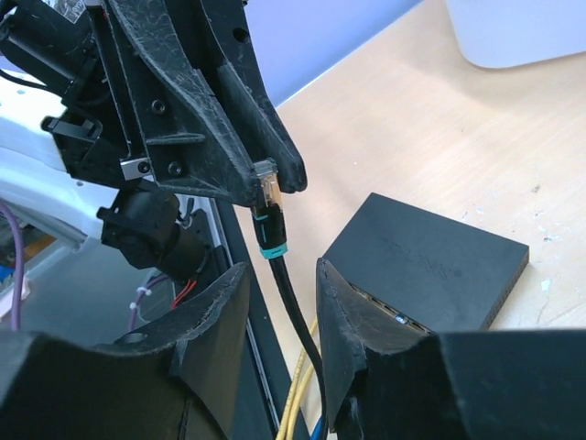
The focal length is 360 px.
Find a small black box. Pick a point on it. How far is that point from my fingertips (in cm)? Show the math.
Where the fingertips would meet: pixel (282, 269), depth ≈ 14.9 cm
Small black box: pixel (444, 272), depth ≈ 30.0 cm
Forward = object depth - fingertip depth = 30.0 - 14.9 = 15.1 cm
Right of the fingertips ≈ 13.0 cm
Down from the fingertips ≈ 2.2 cm
Total distance = sqrt(forward^2 + right^2 + down^2) = sqrt(15.1^2 + 13.0^2 + 2.2^2) = 20.0 cm
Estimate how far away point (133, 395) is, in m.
0.048
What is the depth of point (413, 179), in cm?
39.9
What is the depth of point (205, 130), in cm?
14.2
